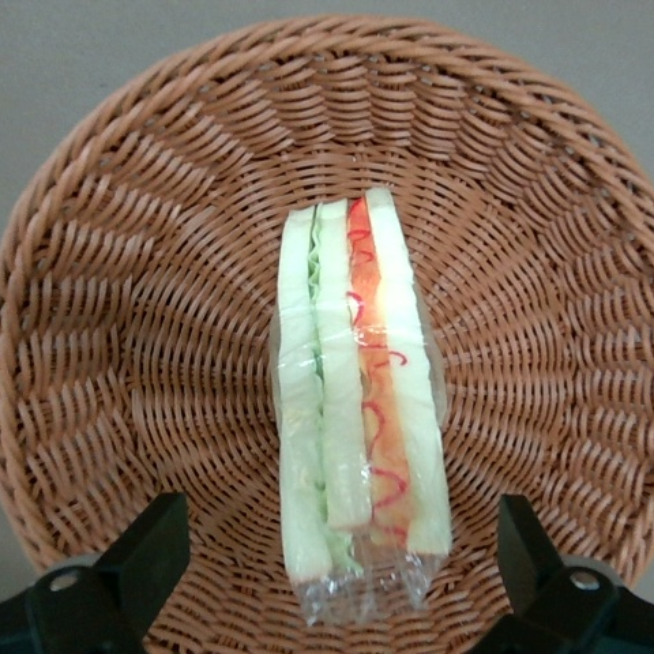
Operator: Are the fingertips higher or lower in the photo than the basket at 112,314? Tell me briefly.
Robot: The fingertips are lower in the photo.
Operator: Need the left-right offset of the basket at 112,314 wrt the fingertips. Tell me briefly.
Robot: Roughly 0.113 m left.
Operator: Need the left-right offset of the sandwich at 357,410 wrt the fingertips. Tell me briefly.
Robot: Roughly 0.004 m right.
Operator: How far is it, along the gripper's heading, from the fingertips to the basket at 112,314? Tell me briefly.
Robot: 0.088 m forward.
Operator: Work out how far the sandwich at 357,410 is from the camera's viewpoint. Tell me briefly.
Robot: 0.150 m or so.
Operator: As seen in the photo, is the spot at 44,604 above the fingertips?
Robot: No.
